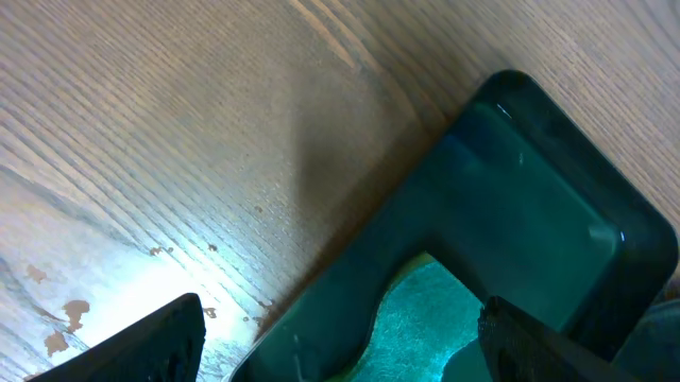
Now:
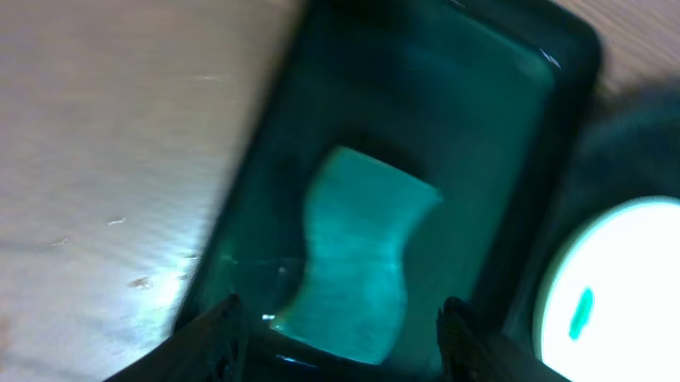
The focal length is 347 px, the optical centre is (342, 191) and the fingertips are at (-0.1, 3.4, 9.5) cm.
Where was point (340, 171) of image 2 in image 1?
[420, 274]
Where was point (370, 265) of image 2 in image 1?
[419, 370]
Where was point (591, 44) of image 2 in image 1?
[668, 239]
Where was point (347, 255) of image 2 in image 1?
[402, 353]
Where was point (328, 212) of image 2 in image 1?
[398, 307]
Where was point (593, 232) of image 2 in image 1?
out of view
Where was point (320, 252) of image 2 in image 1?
[380, 342]
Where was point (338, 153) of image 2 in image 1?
[422, 257]
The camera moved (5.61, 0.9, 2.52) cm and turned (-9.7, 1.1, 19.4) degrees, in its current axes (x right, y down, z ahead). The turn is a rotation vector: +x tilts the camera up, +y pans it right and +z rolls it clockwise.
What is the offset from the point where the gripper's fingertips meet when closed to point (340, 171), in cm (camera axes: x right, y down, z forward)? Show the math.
Same point in image 1: (420, 274)
Lens distortion: small
Corrected for the turn = (420, 274) rotated by (9.7, -1.1, -19.4) degrees = (425, 186)
Shift in x = 425 - 340 = 85 px
Pixels from centre = 425 - 342 = 83 px
Depth = (focal length × move right - pixels from centre × move ahead) / shift = (347 × 5.61 - 83 × 2.52) / 85 = (1946.67 - 209.16) / 85 = 1737.51 / 85 = 20.4 cm
Right of the camera = (x - centre x) × depth / focal length = (340 - 342) × 20.4 / 347 = -0.1 cm
Down from the camera = (y - centre y) × depth / focal length = (171 - 191) × 20.4 / 347 = -1.2 cm
Offset = (right, down, depth) - fingertips = (-0.1, -1.2, 20.4) - (-0.1, 3.4, 9.5) = (0.0, -4.6, 10.9) cm
Would closing now pinch that exact spot? no
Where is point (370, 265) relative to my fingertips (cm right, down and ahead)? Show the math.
Same point in image 1: (419, 370)
Lens distortion: small
Corrected for the turn = (419, 370) rotated by (9.7, -1.1, -19.4) degrees = (450, 270)
Shift in x = 450 - 370 = 80 px
Pixels from centre = 450 - 342 = 108 px
Depth = (focal length × move right - pixels from centre × move ahead) / shift = (347 × 5.61 - 108 × 2.52) / 80 = (1946.67 - 272.16) / 80 = 1674.51 / 80 = 20.9 cm
Right of the camera = (x - centre x) × depth / focal length = (370 - 342) × 20.9 / 347 = 1.7 cm
Down from the camera = (y - centre y) × depth / focal length = (265 - 191) × 20.9 / 347 = 4.5 cm
Offset = (right, down, depth) - fingertips = (1.7, 4.5, 20.9) - (-0.1, 3.4, 9.5) = (1.8, 1.1, 11.4) cm
Would closing now pinch that exact spot? no
